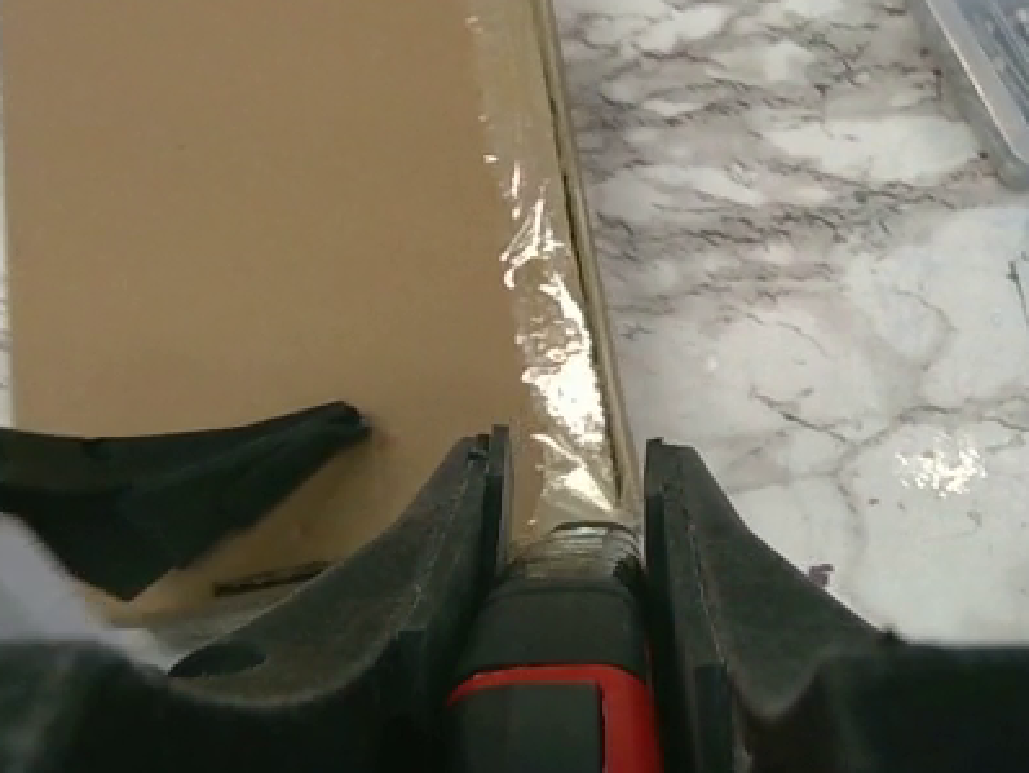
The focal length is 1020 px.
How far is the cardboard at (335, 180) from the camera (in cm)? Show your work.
Real span ≈ 18.3 cm
Edge pixels: (7, 247), (567, 134)
Span in the image = √((567 − 7)² + (247 − 134)²) = 571 px
Distance from the camera = focal length × real span ÷ span in the image = 1020 × 18.3 ÷ 571 = 32.7 cm
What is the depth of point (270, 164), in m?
0.316
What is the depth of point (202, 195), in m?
0.317
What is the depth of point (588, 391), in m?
0.286
